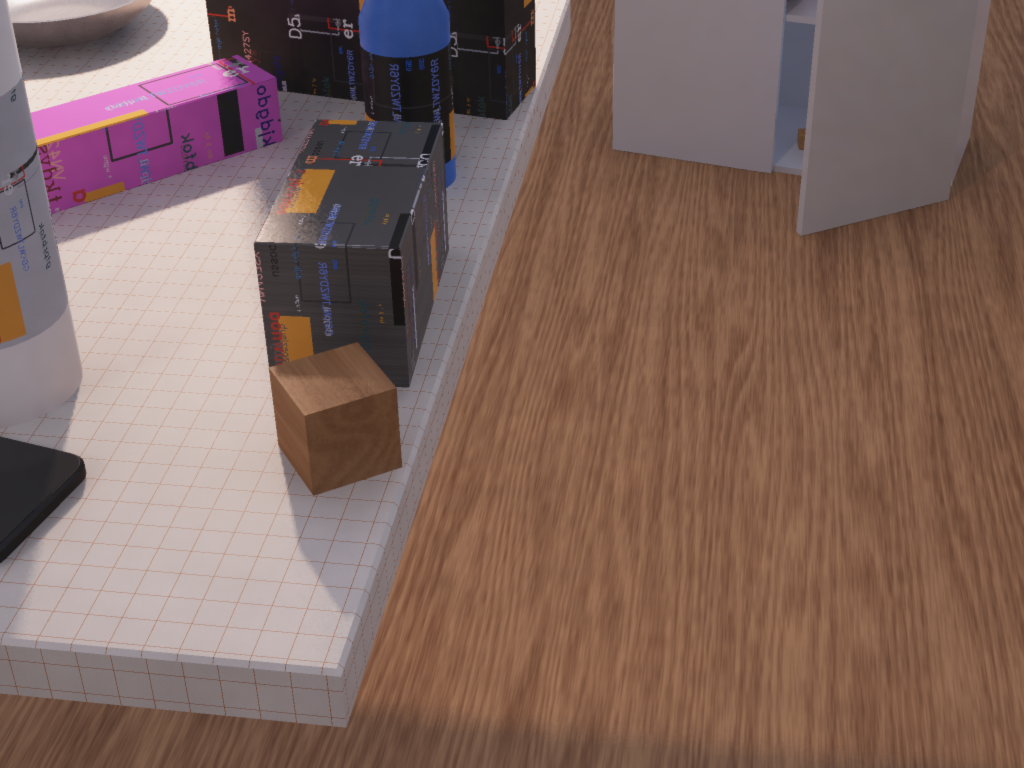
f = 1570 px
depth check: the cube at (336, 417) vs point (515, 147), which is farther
Point (515, 147)
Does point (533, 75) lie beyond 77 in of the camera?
No
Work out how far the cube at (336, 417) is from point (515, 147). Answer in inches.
Approx. 13.4 in
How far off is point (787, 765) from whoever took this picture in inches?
Approx. 59.6 in
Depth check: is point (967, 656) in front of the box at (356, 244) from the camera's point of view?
No
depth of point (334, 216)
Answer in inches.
Approx. 27.9 in
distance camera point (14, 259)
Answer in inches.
Approx. 26.4 in
